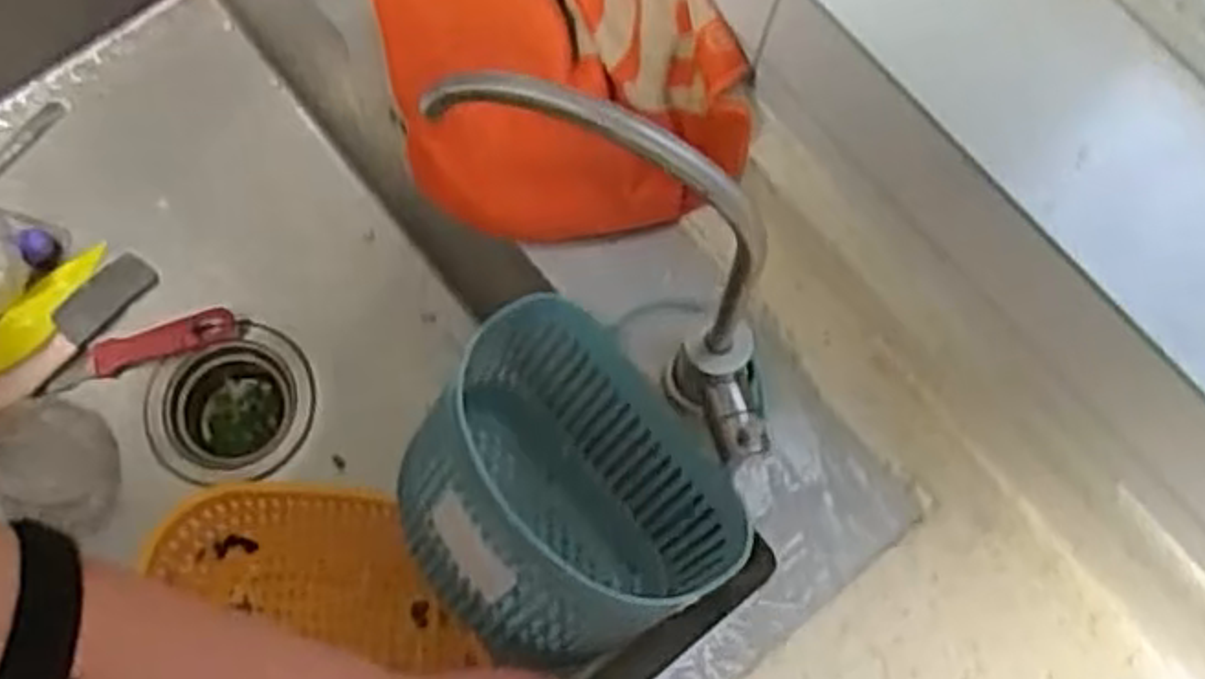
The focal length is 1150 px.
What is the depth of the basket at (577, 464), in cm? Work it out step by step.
Edge pixels: (476, 332), (720, 596)
Actual size ≈ 17.5 cm
Size in the image = √((720 − 476)² + (596 − 332)²) = 359 px
Depth = focal length × actual size ÷ size in the image = 1150 × 17.5 ÷ 359 = 56.1 cm
